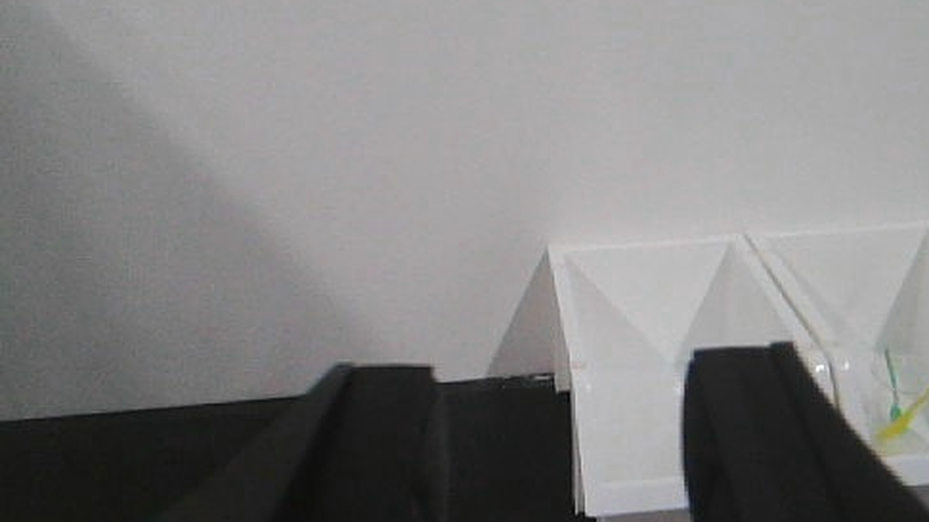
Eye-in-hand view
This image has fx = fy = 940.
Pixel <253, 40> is 11.0 inches above the work surface.
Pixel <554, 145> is 7.5 inches above the work surface.
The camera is 16.9 inches above the work surface.
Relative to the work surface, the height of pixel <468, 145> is 7.7 inches.
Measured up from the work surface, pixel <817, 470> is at 14.5 inches.
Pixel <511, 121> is 8.3 inches above the work surface.
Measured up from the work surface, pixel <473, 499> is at 0.0 inches.
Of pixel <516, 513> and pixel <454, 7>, pixel <516, 513> is lower.
